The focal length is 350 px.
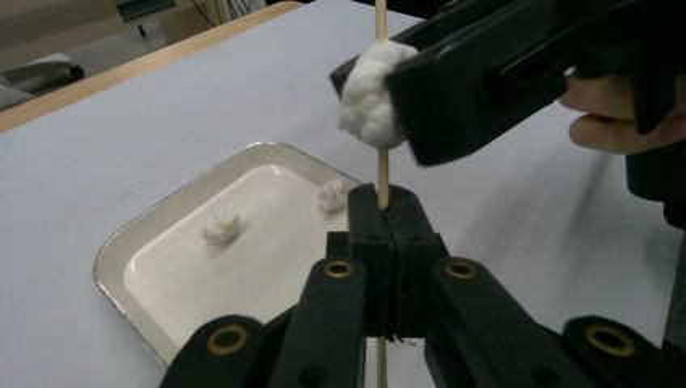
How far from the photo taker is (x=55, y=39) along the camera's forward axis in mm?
1293

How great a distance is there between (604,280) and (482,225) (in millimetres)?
72

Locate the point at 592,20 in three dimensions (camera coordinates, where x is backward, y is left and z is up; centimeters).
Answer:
(-7.3, -5.3, 3.7)

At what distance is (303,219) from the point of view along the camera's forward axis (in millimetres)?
238

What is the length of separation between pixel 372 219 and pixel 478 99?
3.7 cm

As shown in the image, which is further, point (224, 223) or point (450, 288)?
point (224, 223)

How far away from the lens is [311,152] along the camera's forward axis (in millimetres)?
290

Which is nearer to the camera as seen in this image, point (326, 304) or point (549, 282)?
point (326, 304)

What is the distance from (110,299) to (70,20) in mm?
1550

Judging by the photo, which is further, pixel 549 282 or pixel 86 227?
pixel 86 227

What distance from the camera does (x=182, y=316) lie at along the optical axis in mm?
193

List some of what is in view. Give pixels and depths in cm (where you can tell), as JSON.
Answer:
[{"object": "thin wooden skewer", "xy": [382, 173]}, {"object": "fluffy white cotton wad", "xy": [368, 91], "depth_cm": 8.4}]

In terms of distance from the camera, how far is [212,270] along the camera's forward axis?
0.21m

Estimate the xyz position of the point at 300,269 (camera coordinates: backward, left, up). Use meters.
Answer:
(-0.211, 0.025, -0.046)

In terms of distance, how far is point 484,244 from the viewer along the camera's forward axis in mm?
220

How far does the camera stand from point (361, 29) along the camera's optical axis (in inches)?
18.35

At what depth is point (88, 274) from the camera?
0.22 metres

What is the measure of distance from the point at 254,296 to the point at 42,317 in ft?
0.40
